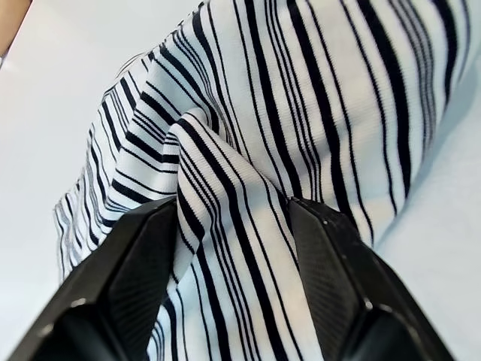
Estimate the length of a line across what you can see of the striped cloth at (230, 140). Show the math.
Physical size ≈ 16.3 cm
Opposite edges: (113, 85), (394, 217)
Size in pixels = √((394 − 113)² + (217 − 85)²) = 310 px
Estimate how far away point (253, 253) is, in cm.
9.6
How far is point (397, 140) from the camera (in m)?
0.086
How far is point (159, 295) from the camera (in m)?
0.077
